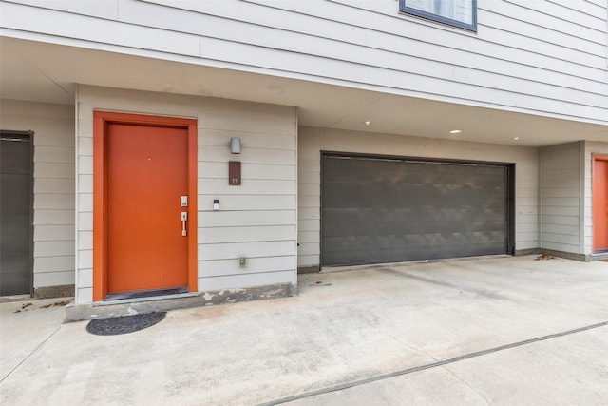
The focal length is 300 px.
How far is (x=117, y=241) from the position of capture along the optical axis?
3.27m

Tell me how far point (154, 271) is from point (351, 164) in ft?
11.4

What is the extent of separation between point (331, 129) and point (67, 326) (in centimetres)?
420

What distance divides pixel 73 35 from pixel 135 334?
252cm

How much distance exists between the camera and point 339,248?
5.14m

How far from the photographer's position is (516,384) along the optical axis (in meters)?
1.91

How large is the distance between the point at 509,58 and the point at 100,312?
569 centimetres

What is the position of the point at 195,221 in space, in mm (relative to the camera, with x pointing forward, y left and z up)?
(3393, 1239, -206)

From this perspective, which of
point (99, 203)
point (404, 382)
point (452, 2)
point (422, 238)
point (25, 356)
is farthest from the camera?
point (422, 238)

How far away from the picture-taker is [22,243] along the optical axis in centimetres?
360

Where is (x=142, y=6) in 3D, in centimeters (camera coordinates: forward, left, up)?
(250, 135, 165)

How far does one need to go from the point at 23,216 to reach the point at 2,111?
4.06 feet

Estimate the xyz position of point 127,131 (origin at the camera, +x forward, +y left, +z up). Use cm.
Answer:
(329, 195, 79)

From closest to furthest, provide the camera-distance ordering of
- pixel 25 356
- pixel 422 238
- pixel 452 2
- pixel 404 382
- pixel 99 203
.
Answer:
1. pixel 404 382
2. pixel 25 356
3. pixel 99 203
4. pixel 452 2
5. pixel 422 238

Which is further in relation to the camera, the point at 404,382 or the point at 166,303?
the point at 166,303

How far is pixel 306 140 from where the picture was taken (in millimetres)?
4824

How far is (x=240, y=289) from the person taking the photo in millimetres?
3498

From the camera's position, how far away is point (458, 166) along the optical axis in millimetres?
5988

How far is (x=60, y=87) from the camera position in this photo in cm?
316

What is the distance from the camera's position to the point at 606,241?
6172 mm

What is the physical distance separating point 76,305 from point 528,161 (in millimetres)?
8185

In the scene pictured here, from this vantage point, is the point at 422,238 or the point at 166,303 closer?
the point at 166,303

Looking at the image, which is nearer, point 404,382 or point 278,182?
point 404,382
